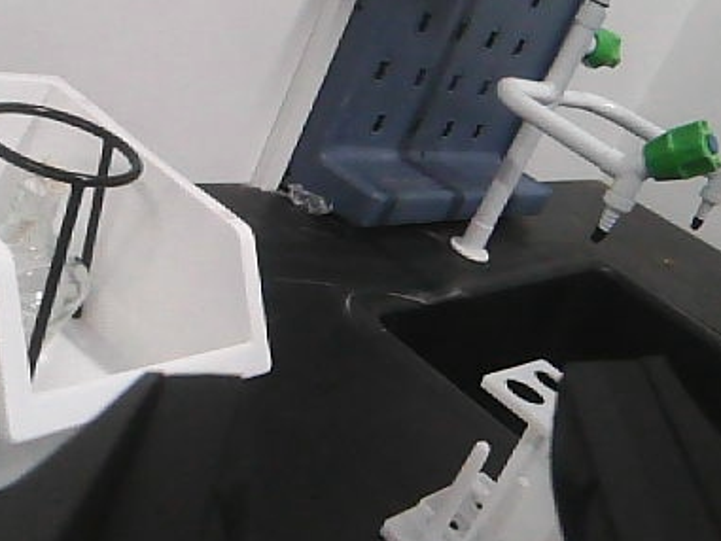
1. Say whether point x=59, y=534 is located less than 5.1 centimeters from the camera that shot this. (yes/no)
No
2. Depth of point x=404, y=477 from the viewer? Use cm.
The distance from the camera to point x=404, y=477 is 57.6 centimeters.
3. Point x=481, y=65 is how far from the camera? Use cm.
The camera sees point x=481, y=65 at a depth of 102.8 centimeters.
